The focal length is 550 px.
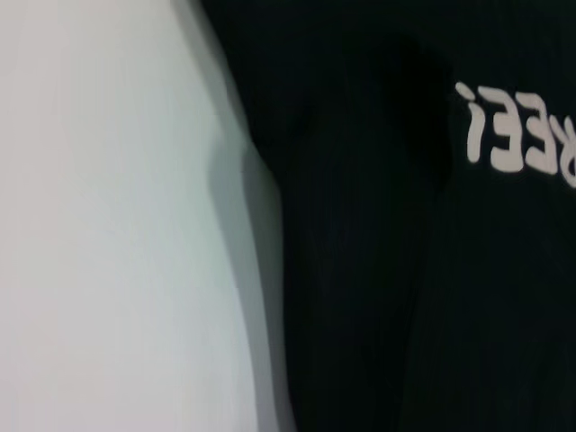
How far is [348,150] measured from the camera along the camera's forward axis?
24.3cm

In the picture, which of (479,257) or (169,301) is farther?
(479,257)

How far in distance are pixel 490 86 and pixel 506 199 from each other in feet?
0.23

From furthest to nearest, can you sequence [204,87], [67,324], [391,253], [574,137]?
[574,137] → [391,253] → [204,87] → [67,324]

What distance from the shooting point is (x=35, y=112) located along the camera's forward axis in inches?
6.60

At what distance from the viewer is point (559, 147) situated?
0.37 m

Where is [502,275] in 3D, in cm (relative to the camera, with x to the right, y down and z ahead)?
(11.8, 3.0, 29.6)

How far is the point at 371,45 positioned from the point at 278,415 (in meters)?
0.18

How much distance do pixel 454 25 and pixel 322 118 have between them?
0.15m

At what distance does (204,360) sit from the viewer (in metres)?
0.18

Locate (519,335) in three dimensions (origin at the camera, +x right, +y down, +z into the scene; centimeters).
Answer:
(12.6, 6.1, 29.2)

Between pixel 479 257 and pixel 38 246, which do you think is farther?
pixel 479 257

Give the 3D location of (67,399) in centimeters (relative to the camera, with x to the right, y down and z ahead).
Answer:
(-6.0, 5.1, 15.7)

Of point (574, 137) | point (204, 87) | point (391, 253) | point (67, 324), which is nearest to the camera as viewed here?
point (67, 324)

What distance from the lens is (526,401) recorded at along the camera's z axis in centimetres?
28.1

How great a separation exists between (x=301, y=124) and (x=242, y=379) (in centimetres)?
10.7

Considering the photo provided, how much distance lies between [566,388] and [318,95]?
8.49 inches

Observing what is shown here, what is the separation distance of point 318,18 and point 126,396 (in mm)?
183

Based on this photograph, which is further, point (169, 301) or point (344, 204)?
point (344, 204)

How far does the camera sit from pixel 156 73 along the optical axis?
0.647ft

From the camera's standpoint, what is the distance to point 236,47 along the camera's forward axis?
22.1cm

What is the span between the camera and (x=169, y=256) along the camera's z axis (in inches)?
7.23

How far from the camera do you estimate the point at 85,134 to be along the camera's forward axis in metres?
0.17
